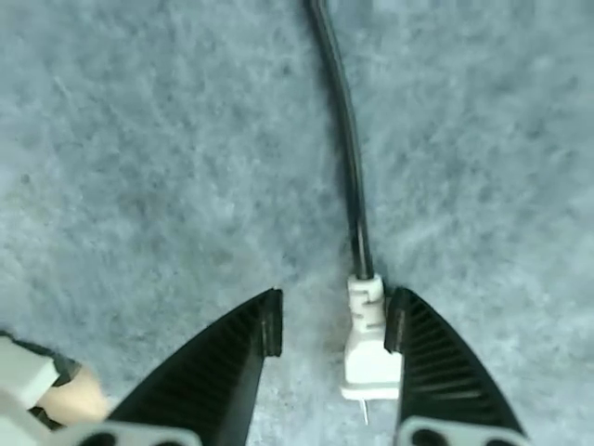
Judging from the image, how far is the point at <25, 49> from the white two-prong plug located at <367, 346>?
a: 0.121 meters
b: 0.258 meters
a

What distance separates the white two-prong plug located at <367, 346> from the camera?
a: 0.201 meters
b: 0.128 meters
b

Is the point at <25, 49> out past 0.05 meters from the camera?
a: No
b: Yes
b

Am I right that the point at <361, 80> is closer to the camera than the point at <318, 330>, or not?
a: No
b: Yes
b

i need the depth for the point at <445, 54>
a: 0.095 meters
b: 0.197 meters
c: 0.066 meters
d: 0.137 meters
a

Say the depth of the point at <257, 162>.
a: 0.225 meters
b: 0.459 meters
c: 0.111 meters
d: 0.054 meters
c

